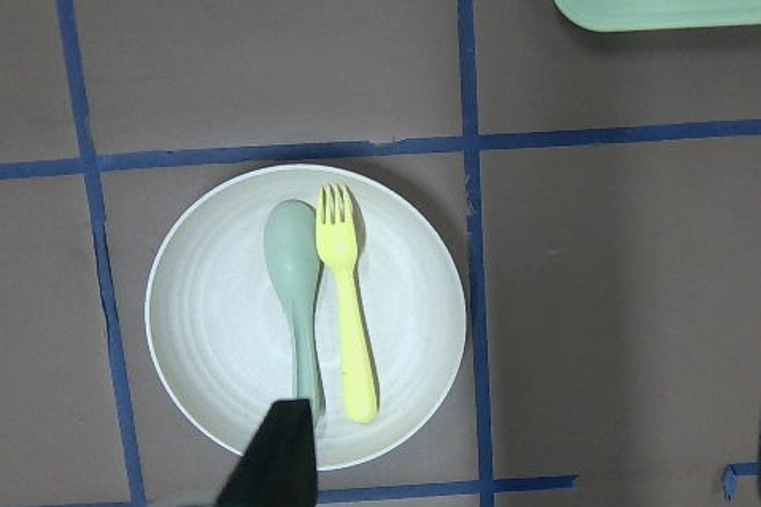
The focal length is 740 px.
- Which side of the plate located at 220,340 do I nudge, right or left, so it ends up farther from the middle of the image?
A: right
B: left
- A: right
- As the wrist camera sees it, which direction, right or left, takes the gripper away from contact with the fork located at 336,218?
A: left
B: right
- B: right
